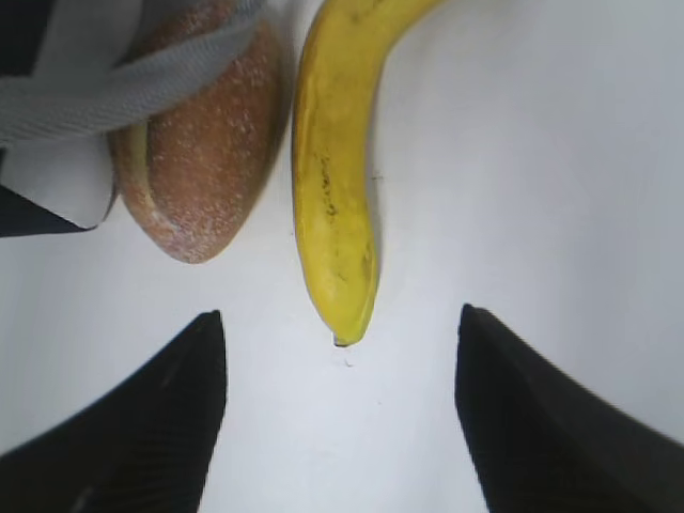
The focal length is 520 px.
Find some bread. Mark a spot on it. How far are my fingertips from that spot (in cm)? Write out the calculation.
Where the fingertips would meet: at (339, 347), depth ≈ 12.1 cm
Bread: at (190, 166), depth ≈ 20.7 cm
Ahead = object depth − fingertip depth = 20.7 − 12.1 = 8.6 cm
Right of the fingertips ≈ -5.9 cm
Down from the fingertips ≈ -5.3 cm
Straight-line distance = √(ahead² + right² + down²) = √(8.6² + (-5.9)² + (-5.3)²) = 11.7 cm
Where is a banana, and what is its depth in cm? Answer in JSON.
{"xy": [353, 37], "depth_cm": 21.4}
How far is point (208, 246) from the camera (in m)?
0.229
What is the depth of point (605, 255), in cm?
25.0
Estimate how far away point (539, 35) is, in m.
0.240
